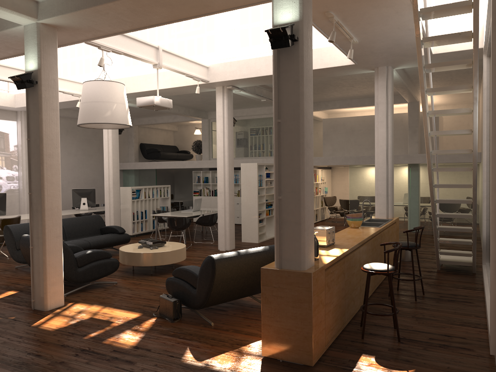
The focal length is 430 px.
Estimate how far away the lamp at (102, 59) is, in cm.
888.6
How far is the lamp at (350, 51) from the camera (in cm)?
846.4
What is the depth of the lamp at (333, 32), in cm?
735.6
